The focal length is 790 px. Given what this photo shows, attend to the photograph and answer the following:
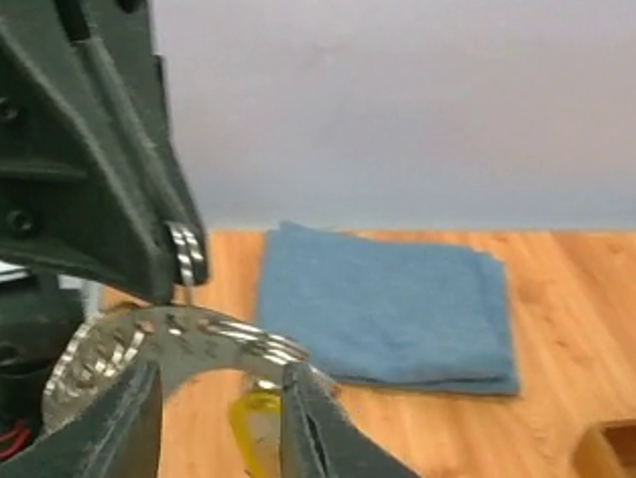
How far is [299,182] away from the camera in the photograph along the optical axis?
35.59 inches

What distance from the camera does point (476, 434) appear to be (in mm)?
668

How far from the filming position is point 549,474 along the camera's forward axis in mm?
644

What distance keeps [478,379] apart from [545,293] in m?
0.176

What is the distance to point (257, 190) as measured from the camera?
0.905 meters

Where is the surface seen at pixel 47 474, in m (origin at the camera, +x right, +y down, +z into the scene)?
(-0.031, 0.027, 0.087)

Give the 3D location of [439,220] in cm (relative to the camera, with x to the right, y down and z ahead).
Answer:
(14.4, -2.1, 96.2)

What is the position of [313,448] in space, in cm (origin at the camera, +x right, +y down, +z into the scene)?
(-0.1, 2.6, 9.8)

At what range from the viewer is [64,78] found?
17.8 cm

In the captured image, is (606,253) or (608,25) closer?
(608,25)

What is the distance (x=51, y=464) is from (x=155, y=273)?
0.240 feet

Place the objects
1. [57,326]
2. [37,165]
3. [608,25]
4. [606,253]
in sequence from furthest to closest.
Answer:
[606,253], [608,25], [57,326], [37,165]

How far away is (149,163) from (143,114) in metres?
0.015

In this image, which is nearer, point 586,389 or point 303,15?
point 586,389

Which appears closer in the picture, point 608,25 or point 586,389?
point 586,389

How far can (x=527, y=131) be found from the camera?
90.4 centimetres

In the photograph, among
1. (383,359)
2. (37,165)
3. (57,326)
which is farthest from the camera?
(383,359)

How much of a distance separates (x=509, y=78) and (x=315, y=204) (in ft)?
0.820

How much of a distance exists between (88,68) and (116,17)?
0.017 metres

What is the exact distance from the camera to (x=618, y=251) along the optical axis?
902 mm

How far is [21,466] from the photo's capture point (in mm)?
89

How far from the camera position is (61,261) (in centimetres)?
19.2

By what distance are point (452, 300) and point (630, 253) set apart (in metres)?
0.256
